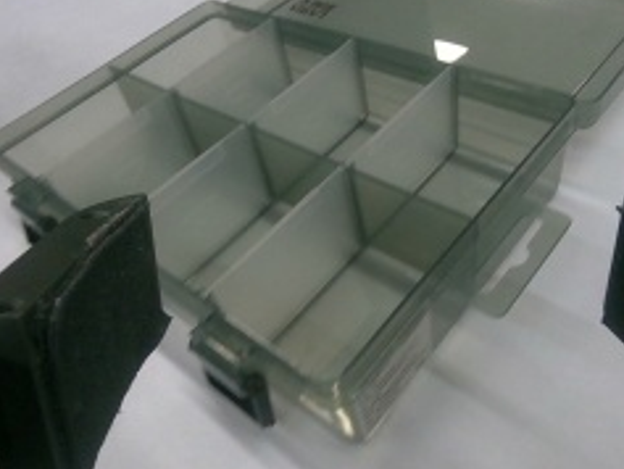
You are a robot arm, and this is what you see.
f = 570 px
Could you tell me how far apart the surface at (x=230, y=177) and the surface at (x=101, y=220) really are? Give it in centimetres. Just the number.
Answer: 13.1
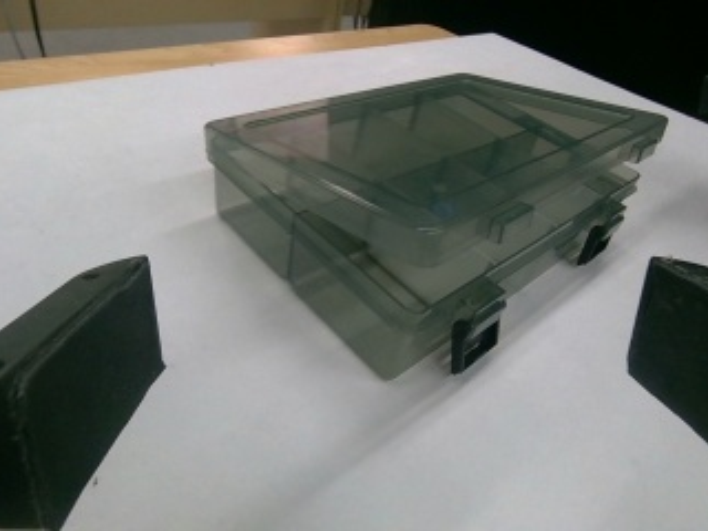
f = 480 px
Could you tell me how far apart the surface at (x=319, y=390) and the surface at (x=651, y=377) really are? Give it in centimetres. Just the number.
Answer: 11.4
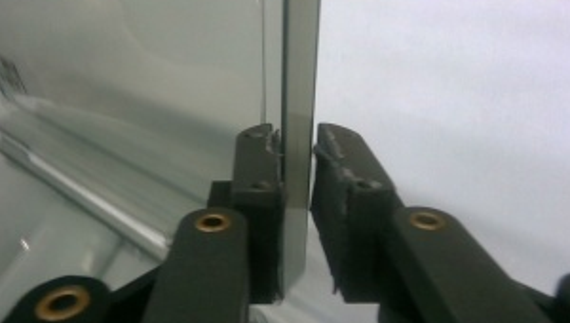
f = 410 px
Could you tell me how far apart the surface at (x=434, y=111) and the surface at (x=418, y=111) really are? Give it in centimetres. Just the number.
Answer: 0.6
